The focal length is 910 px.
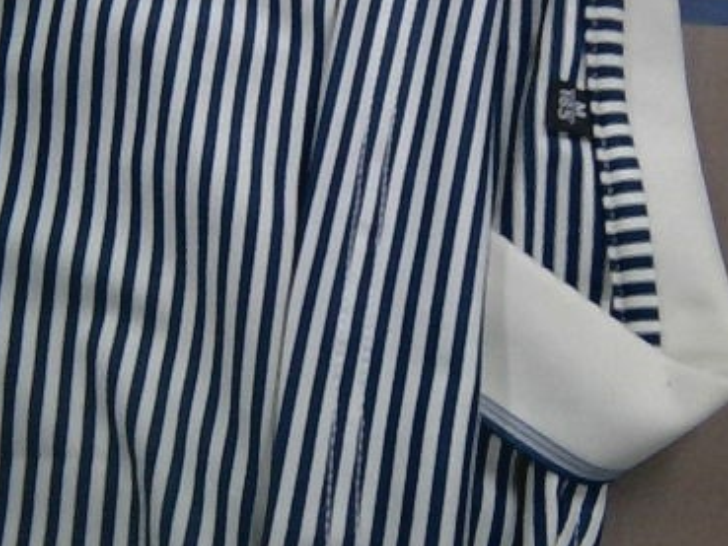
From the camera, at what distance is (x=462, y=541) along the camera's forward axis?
21.2 centimetres

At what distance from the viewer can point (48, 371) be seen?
222 millimetres

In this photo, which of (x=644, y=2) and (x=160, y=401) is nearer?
(x=160, y=401)

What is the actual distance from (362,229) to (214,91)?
0.057 m

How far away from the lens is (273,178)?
23.5 centimetres

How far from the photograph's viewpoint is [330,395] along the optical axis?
0.216 m

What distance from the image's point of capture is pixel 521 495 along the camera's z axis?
0.223m

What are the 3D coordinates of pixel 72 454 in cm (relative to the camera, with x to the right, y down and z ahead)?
(-7.1, 4.4, 21.9)

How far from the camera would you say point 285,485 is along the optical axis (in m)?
0.212

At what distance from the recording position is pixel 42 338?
8.79 inches

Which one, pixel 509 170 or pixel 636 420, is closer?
pixel 636 420

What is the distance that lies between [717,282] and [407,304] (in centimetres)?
7.9

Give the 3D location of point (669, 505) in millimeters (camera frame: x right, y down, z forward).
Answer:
(76, 58, 234)

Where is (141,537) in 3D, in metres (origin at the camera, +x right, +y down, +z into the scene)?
(-0.053, 0.063, 0.216)

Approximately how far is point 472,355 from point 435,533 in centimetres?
4.2

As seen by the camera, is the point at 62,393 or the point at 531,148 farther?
the point at 531,148

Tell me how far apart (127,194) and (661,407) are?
0.144 meters

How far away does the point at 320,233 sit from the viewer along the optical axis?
0.744ft

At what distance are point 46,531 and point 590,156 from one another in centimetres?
16.6

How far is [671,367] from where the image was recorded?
0.225 meters

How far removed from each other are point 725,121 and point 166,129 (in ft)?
0.511
